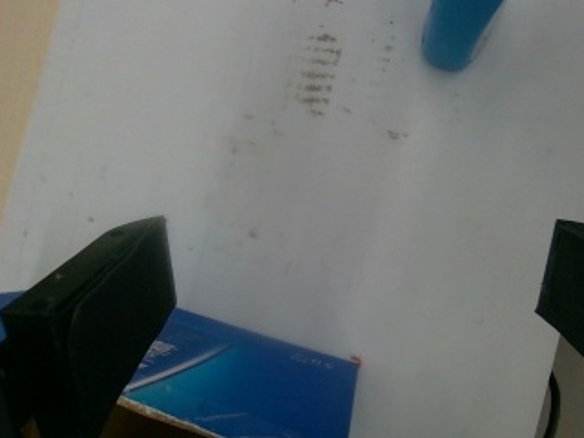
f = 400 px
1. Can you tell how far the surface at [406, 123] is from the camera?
around 0.323m
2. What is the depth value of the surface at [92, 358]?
around 0.068m
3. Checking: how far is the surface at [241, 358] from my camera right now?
around 0.267m
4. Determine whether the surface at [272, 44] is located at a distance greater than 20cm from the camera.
yes
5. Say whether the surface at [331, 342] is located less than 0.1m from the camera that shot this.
no
